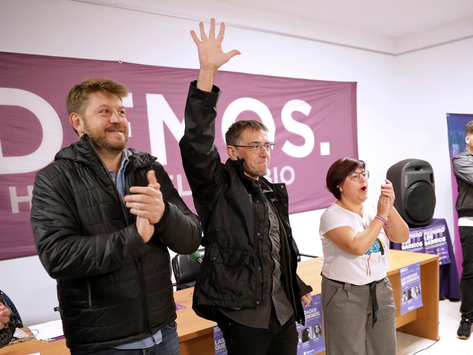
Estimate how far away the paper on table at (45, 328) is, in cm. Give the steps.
Edges: (30, 330), (62, 322)
Actual span ≈ 16.2 cm
Span in pixels = √((62 − 30)² + (330 − 322)²) = 33 px
Focal length ≈ 400 px
Depth = focal length × actual span ÷ span in pixels = 400 × 16.2 ÷ 33 = 196.4 cm
